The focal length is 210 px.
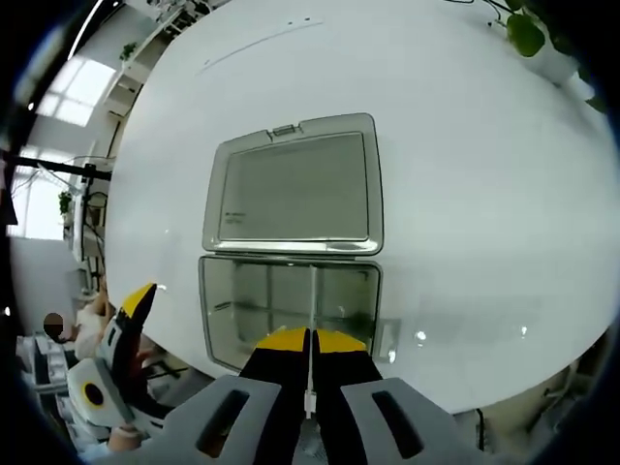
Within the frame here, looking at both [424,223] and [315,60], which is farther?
[315,60]

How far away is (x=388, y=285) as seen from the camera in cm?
16.4

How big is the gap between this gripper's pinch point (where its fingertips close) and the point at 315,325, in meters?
0.059

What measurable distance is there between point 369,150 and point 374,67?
137 millimetres

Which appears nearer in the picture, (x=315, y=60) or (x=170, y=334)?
(x=315, y=60)

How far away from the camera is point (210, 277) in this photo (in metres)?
0.182

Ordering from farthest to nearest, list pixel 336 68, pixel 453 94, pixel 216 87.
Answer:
pixel 216 87 > pixel 336 68 > pixel 453 94

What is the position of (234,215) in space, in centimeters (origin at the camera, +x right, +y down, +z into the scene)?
(-7.1, -2.1, 18.4)

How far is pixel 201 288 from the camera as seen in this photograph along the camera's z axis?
174 millimetres

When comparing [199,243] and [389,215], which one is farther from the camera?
[199,243]

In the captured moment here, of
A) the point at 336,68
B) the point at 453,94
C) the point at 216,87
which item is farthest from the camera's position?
the point at 216,87

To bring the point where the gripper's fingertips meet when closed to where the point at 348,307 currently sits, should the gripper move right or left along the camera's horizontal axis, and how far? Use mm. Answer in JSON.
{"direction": "right", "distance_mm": 29}

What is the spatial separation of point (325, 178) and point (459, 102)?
0.583 feet

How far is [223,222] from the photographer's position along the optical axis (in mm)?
187

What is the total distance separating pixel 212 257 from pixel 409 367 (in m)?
0.214

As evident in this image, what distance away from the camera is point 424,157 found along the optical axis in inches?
6.12

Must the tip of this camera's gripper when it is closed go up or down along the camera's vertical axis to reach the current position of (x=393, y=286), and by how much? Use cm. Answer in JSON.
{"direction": "up", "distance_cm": 2.0}

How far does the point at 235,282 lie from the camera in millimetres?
213

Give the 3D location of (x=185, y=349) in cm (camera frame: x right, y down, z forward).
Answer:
(-20.3, 18.1, 25.1)

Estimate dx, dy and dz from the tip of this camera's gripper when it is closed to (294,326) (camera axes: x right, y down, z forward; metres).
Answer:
(-0.020, 0.027, 0.064)

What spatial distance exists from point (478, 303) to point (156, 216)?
1.489 ft

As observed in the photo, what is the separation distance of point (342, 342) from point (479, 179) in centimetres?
18.1

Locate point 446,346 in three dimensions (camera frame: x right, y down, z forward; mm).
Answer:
(127, 102, 141)

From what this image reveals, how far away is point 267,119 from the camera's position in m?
0.210

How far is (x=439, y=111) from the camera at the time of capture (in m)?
0.148

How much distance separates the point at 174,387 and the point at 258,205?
319 millimetres

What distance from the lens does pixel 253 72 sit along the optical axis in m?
0.227
